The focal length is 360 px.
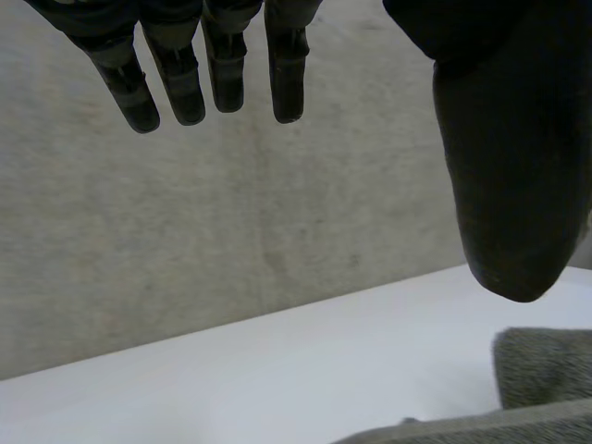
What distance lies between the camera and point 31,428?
16.57 inches

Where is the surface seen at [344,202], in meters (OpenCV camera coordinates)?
(0.102, -0.049, 0.779)

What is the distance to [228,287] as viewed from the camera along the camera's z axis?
698mm

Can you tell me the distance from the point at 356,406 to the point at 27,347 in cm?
53.5

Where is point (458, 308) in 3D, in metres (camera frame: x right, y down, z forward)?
(0.289, 0.150, 0.647)

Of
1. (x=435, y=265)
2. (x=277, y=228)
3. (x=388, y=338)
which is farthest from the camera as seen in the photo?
(x=435, y=265)

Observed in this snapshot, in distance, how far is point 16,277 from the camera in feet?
1.870

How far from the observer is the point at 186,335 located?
26.25 inches

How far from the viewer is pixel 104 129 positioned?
60.1 centimetres

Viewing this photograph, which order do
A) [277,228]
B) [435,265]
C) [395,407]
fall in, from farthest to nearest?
[435,265] > [277,228] > [395,407]

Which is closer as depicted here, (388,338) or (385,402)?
(385,402)

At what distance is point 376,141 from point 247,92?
0.297 meters

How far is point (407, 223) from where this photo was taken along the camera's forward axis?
2.773ft

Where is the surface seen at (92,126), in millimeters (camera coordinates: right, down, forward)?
(-337, -163, 593)

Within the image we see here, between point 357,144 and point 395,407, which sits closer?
point 395,407

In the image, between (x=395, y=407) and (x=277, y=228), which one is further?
(x=277, y=228)

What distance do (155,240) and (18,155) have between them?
243 mm

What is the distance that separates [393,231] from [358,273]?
0.421ft

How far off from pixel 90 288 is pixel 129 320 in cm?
8.6

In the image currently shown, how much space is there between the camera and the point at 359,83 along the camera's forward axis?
773 mm

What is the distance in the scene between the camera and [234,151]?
684mm

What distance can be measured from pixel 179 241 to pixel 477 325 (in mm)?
521

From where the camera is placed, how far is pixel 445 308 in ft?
2.145
